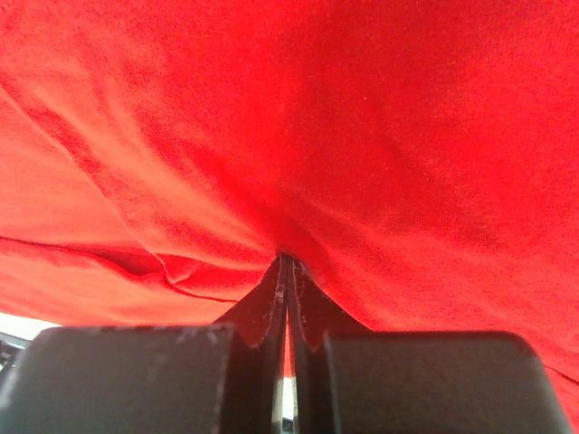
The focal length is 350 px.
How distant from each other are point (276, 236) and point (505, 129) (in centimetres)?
8.2

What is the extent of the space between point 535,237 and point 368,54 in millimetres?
68

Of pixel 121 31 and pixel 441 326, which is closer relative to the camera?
pixel 121 31

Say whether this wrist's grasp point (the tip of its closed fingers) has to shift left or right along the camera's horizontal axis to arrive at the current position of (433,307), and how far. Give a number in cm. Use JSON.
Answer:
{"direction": "right", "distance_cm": 5.6}

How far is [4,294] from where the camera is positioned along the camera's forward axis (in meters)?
0.288

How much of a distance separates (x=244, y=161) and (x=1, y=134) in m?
0.108

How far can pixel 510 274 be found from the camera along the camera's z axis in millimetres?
109

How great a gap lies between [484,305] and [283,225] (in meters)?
0.077

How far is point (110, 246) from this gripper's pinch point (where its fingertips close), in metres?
0.101

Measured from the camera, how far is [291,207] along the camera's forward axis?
123 millimetres

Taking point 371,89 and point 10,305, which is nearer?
point 371,89

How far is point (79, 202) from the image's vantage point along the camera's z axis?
0.541ft

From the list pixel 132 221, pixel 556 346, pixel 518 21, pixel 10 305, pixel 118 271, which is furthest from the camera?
pixel 10 305

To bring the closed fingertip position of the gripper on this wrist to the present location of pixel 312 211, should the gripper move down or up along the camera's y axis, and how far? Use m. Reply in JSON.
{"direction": "up", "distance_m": 0.021}

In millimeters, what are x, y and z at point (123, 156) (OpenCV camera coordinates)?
(-62, -24, 130)

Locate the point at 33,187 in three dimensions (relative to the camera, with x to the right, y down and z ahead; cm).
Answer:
(-12.3, -1.6, 16.7)

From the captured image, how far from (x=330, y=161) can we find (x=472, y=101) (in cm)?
3.9

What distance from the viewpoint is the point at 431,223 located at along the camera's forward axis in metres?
0.106

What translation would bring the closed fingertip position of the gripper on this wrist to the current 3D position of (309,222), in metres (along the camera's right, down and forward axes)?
(0.008, -0.017, -0.024)

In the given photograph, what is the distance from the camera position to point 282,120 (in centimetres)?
10.0

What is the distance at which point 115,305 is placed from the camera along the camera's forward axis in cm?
23.6

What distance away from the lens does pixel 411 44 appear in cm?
7.5

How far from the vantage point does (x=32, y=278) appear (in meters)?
0.248

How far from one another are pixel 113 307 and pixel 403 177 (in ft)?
0.725

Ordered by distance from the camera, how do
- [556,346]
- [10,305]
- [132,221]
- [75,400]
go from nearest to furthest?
[75,400] < [556,346] < [132,221] < [10,305]

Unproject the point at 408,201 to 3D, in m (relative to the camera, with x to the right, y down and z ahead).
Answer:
(0.035, -0.006, 0.105)
